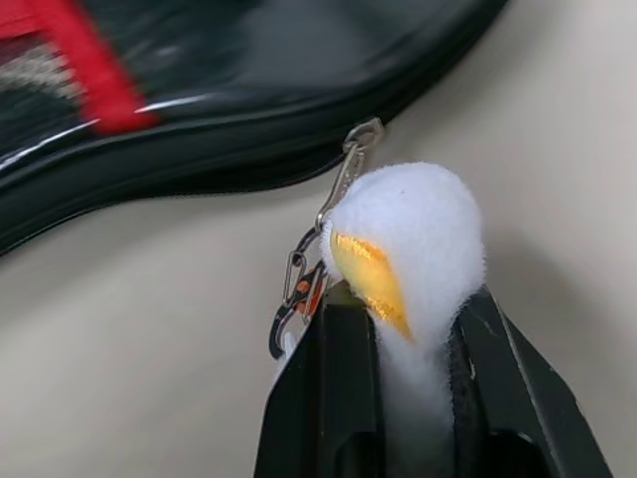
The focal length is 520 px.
[request] Looking at this photo, what's the depth of the fluffy white-yellow charm at [409, 241] in m?
[reply] 0.072
[request] Can you tell how far the surface at [424, 203] is from the camera in m?
[reply] 0.075
[request] Find the distance between the fluffy white-yellow charm at [409, 241] and the surface at [446, 204]. Report lengths in m.
[reply] 0.010
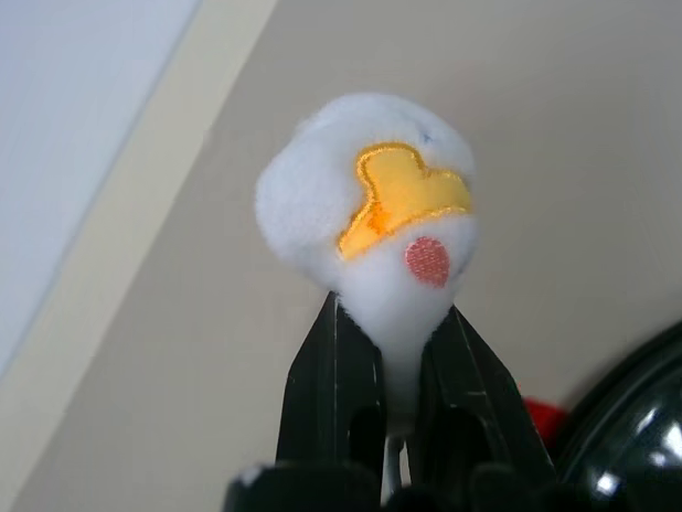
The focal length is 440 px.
[request] Looking at this photo, what's the depth of the small white fluffy ball at [366, 211] in m?
[reply] 0.072
[request] Can you tell how far the surface at [363, 253] is from the camera in m?
[reply] 0.070
[request] Find the distance between the small white fluffy ball at [366, 211] and the surface at [284, 408]. Report lengths in m.
[reply] 0.033
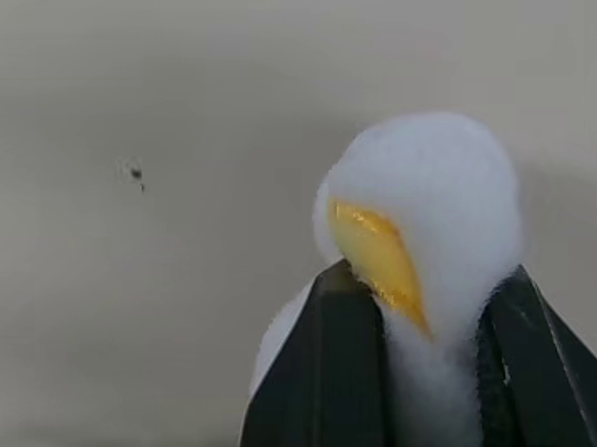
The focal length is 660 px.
[request] Looking at this photo, what's the depth of the surface at [501, 426] in m?
[reply] 0.062
[request] Can you tell how far the surface at [351, 155] is from the camera in m?
[reply] 0.081
[request] Find the distance between the surface at [356, 394] and the surface at [419, 354]. Report lengths in m.
[reply] 0.011
